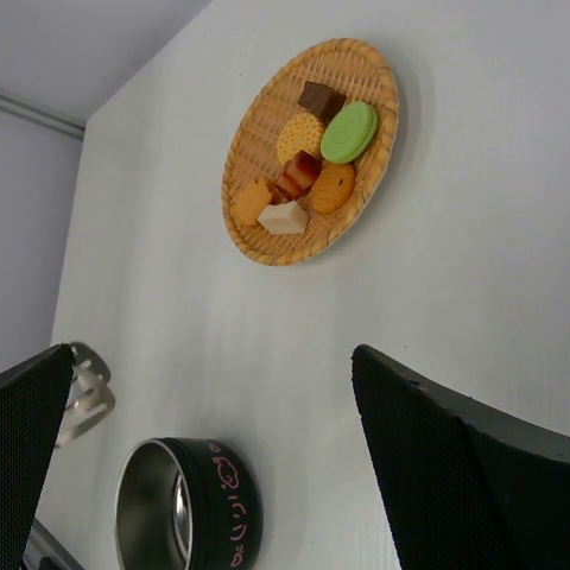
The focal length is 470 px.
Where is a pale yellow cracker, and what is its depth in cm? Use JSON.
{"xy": [304, 130], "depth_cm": 36.5}
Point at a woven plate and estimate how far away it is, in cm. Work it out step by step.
Location: (348, 65)
Opposite edges: (244, 254), (375, 50)
Size in the image = sqrt((375 - 244)^2 + (254 - 50)^2) = 242 px
True size: about 17.6 cm
Depth = focal length * true size / size in the image = 470 * 17.6 / 242 = 34.2 cm
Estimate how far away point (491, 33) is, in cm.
27.7
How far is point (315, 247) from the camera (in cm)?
32.7
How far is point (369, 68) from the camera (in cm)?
32.3
